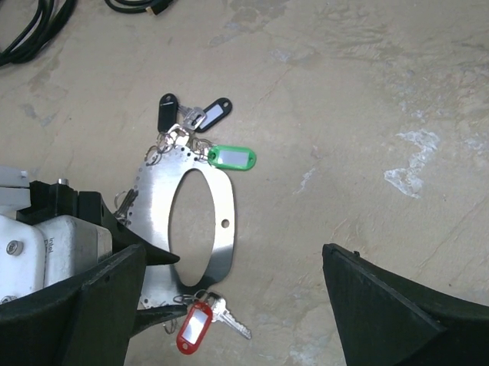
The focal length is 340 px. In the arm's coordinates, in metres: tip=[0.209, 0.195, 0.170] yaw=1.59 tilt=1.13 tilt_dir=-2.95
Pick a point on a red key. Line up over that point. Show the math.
Red key: pixel (197, 322)
Spot straight below the gripper: (298, 267)
Offset right in the picture ≈ -0.094 m
Offset up in the picture ≈ -0.047 m
Picture right, in the arm's axes = (cos(yaw), sin(yaw)) = (cos(1.59), sin(1.59)) = (-0.019, 1.000)
Picture up, in the arm's axes = (-sin(yaw), cos(yaw)) = (-1.000, -0.019)
Move = offset right * picture right + offset up * picture up = -0.094 * (-0.019, 1.000) + (-0.047) * (-1.000, -0.019) = (0.049, -0.093) m
Goal = tip + move = (0.209, 0.195) + (0.049, -0.093) = (0.258, 0.102) m
Length of the move = sqrt(0.049^2 + (-0.093)^2) = 0.105 m
Lined up to begin with (within 0.02 m)? 0.105 >= 0.02, so no
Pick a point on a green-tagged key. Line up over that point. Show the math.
Green-tagged key: pixel (231, 157)
Spot straight below the gripper: (298, 267)
Offset right in the picture ≈ -0.059 m
Offset up in the picture ≈ 0.106 m
Picture right, in the arm's axes = (cos(yaw), sin(yaw)) = (cos(1.59), sin(1.59)) = (-0.019, 1.000)
Picture up, in the arm's axes = (-sin(yaw), cos(yaw)) = (-1.000, -0.019)
Move = offset right * picture right + offset up * picture up = -0.059 * (-0.019, 1.000) + 0.106 * (-1.000, -0.019) = (-0.105, -0.061) m
Goal = tip + move = (0.209, 0.195) + (-0.105, -0.061) = (0.104, 0.134) m
Length of the move = sqrt((-0.105)^2 + (-0.061)^2) = 0.121 m
Lined up to begin with (within 0.02 m)? 0.121 >= 0.02, so no
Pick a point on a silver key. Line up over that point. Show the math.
Silver key: pixel (221, 314)
Spot straight below the gripper: (298, 267)
Offset right in the picture ≈ -0.070 m
Offset up in the picture ≈ -0.040 m
Picture right, in the arm's axes = (cos(yaw), sin(yaw)) = (cos(1.59), sin(1.59)) = (-0.019, 1.000)
Picture up, in the arm's axes = (-sin(yaw), cos(yaw)) = (-1.000, -0.019)
Move = offset right * picture right + offset up * picture up = -0.070 * (-0.019, 1.000) + (-0.040) * (-1.000, -0.019) = (0.041, -0.069) m
Goal = tip + move = (0.209, 0.195) + (0.041, -0.069) = (0.250, 0.126) m
Length of the move = sqrt(0.041^2 + (-0.069)^2) = 0.080 m
Lined up to begin with (within 0.02 m)? 0.080 >= 0.02, so no
